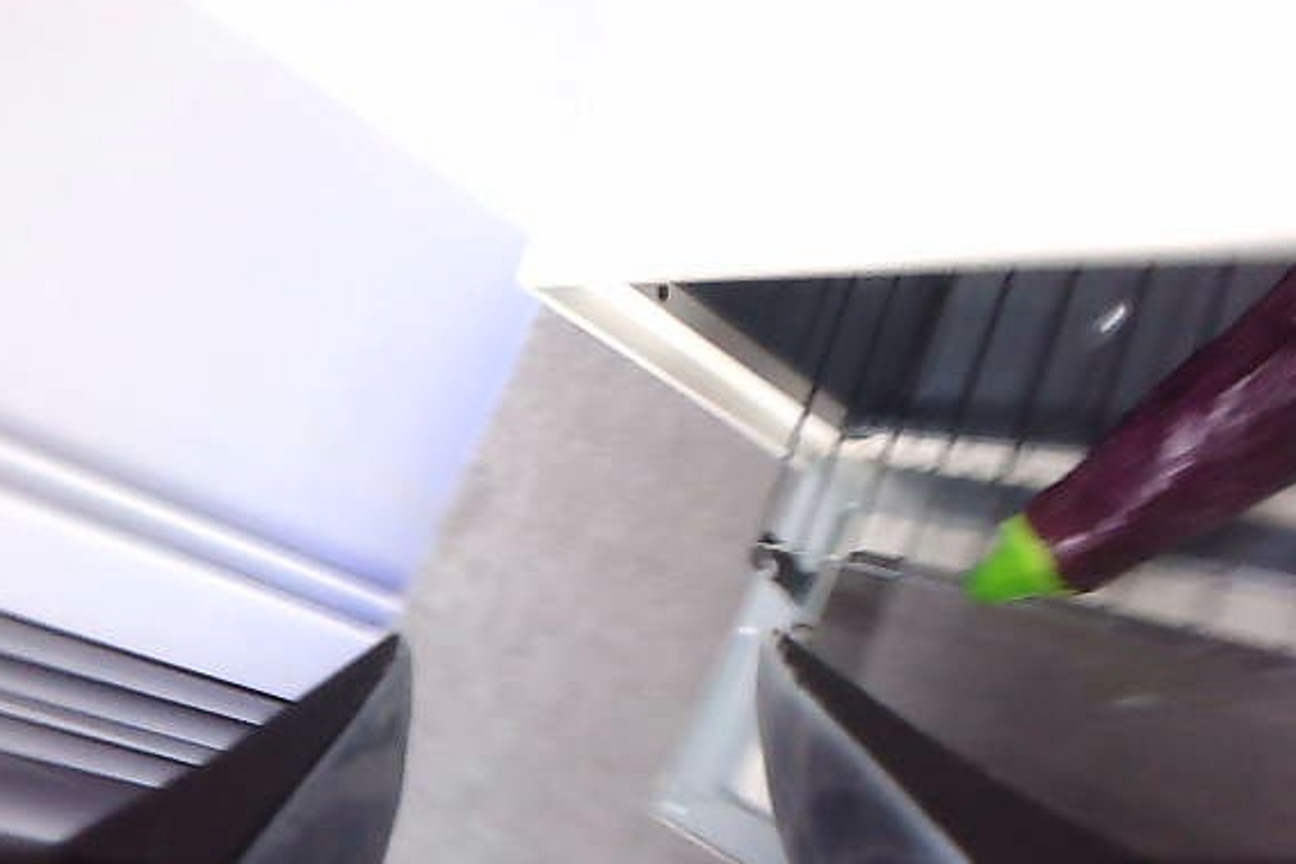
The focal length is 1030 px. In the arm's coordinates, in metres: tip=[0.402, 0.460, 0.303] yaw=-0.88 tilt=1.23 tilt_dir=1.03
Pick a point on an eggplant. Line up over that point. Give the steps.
Eggplant: at (1210, 441)
Spot straight below the gripper: below the image
Error right in the image ≈ 0.066 m
Error up in the image ≈ 0.100 m
Image right, in the arm's axes = (cos(yaw), sin(yaw)) = (cos(-0.88), sin(-0.88)) = (0.637, -0.771)
Image up, in the arm's axes = (-sin(yaw), cos(yaw)) = (0.771, 0.637)
Move = error right · image right + error up · image up = 0.066 · (0.637, -0.771) + 0.100 · (0.771, 0.637) = (0.119, 0.013) m
Target = tip + move = (0.402, 0.460) + (0.119, 0.013) = (0.521, 0.473) m
Length of the move = √(0.119² + 0.013²) = 0.120 m
Already lined up (within 0.02 m)? 0.120 ≥ 0.02, so no
